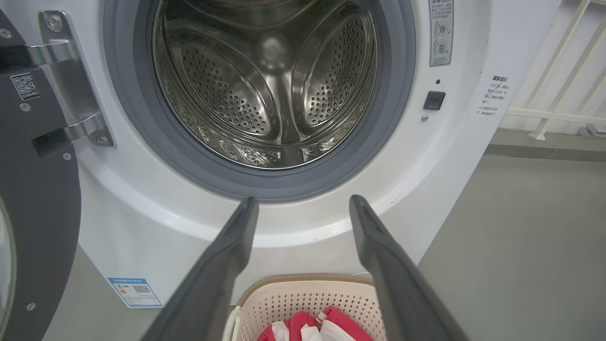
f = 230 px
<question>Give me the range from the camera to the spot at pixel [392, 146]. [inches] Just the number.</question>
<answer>13</answer>
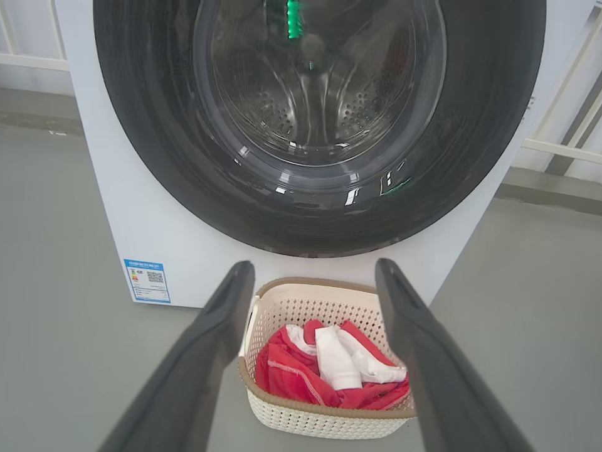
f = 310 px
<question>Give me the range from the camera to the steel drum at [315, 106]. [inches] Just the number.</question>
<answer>18</answer>
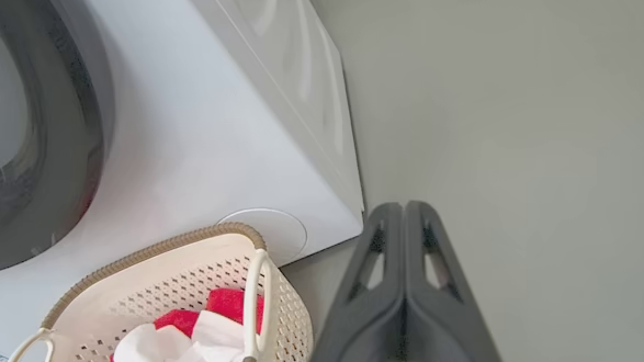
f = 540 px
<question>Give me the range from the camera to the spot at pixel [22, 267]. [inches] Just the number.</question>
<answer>27</answer>
